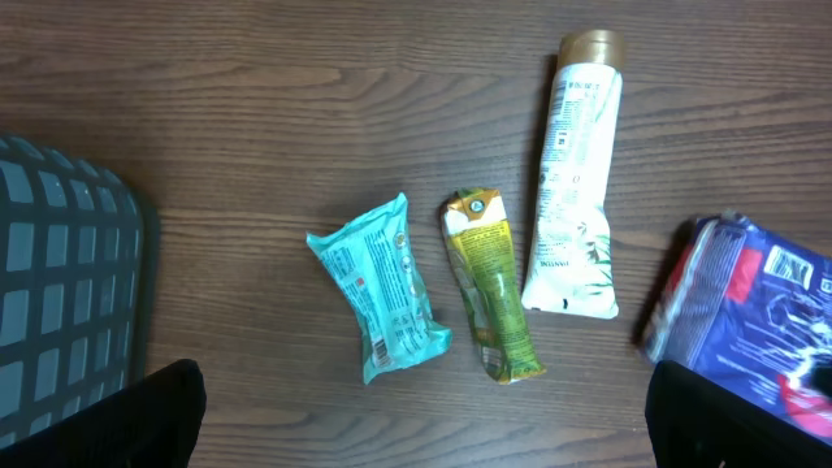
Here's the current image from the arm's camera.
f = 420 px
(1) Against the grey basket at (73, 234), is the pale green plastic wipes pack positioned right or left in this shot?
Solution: right
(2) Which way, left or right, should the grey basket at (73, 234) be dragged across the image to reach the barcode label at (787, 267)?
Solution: right
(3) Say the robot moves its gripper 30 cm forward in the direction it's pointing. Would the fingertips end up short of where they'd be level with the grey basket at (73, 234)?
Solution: no
